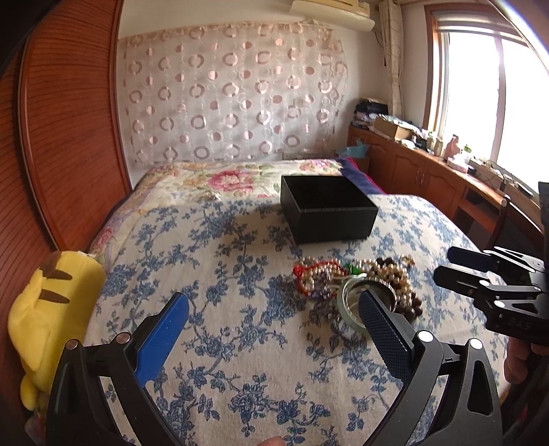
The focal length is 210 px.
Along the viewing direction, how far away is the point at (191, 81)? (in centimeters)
approximately 148.1 cm
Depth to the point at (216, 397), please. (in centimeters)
approximately 13.6 cm
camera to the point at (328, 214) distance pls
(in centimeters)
approximately 27.8 cm
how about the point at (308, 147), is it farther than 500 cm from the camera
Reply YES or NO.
NO
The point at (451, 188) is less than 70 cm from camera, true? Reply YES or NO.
NO
